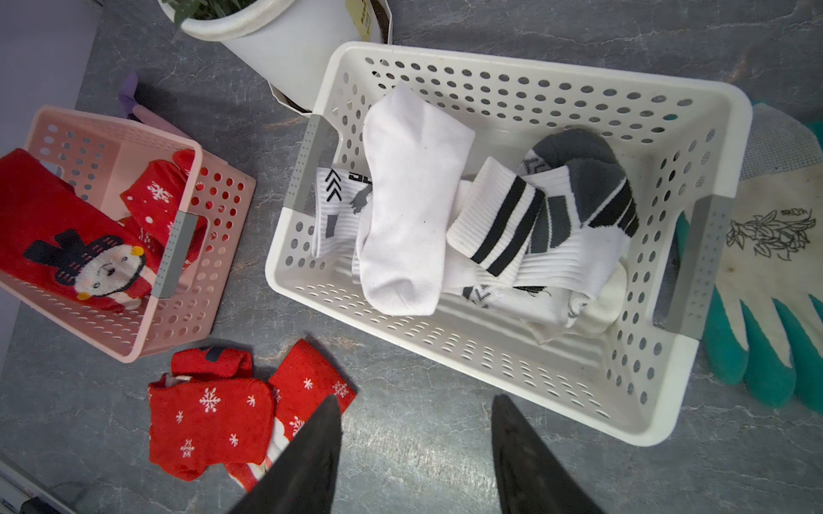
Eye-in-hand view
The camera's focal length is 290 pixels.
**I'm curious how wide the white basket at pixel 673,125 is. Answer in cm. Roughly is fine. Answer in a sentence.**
The breadth of the white basket at pixel 673,125 is about 21 centimeters.

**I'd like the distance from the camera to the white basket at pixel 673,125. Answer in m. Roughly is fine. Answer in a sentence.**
The distance between the lens and the white basket at pixel 673,125 is 0.21 meters.

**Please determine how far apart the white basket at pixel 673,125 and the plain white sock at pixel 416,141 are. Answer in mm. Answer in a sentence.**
From the white basket at pixel 673,125 to the plain white sock at pixel 416,141 it is 186 millimeters.

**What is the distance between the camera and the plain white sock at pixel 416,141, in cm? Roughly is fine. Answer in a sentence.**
Looking through the camera, the plain white sock at pixel 416,141 is about 23 centimeters away.

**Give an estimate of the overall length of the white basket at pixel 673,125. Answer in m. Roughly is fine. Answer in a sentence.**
Measured along its longest side, the white basket at pixel 673,125 is about 0.29 meters.

